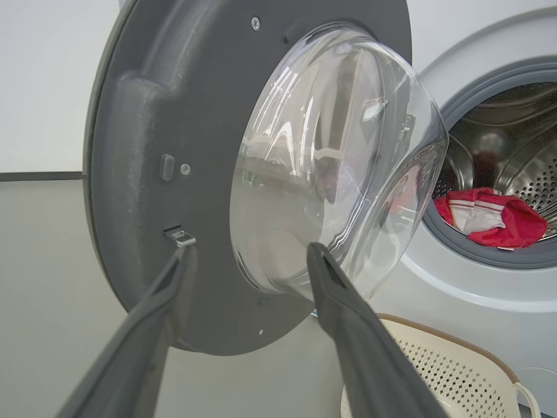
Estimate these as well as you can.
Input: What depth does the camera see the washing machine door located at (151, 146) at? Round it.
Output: 14 cm
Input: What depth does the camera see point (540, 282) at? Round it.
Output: 47 cm
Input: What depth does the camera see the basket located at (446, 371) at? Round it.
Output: 55 cm
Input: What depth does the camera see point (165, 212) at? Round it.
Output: 15 cm
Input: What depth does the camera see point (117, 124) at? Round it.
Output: 13 cm
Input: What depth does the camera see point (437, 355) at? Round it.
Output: 55 cm
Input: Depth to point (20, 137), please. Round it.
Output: 110 cm
